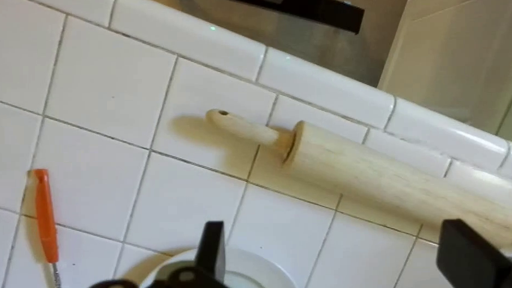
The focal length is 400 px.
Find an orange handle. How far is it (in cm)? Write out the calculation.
Location: (43, 199)
Edges: (38, 169), (52, 262)
Size in the image = √((52 - 38)² + (262 - 169)²) = 94 px
Actual size ≈ 10.5 cm
Distance = focal length × actual size / size in the image = 400 × 10.5 / 94 = 44.7 cm
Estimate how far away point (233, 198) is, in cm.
45.8
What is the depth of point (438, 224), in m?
0.44
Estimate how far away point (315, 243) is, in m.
0.48
